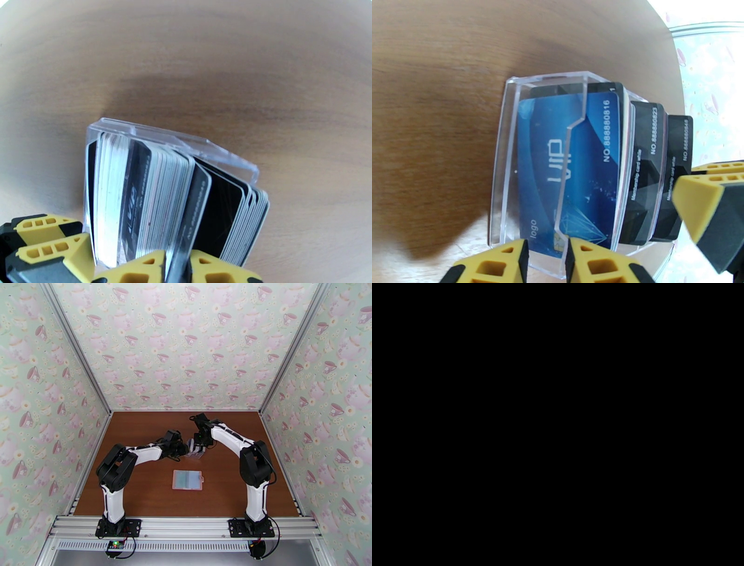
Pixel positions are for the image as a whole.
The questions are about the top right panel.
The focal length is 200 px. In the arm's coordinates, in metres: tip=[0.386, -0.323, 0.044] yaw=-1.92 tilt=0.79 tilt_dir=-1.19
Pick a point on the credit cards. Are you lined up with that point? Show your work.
Credit cards: at (568, 167)
Spot straight below the gripper: (554, 243)
Gap right in the picture ≈ 0.000 m
Gap up in the picture ≈ 0.040 m
Picture right, in the arm's axes = (cos(yaw), sin(yaw)) = (cos(-1.92), sin(-1.92)) = (-0.342, -0.940)
Picture up, in the arm's axes = (-sin(yaw), cos(yaw)) = (0.940, -0.342)
Move = gap right * picture right + gap up * picture up = 0.000 * (-0.342, -0.940) + 0.040 * (0.940, -0.342) = (0.038, -0.014) m
Goal = tip + move = (0.386, -0.323) + (0.038, -0.014) = (0.424, -0.337) m
Distance to move = sqrt(0.038^2 + (-0.014)^2) = 0.040 m
Lined up (within 0.02 m)? 0.040 >= 0.02, so no
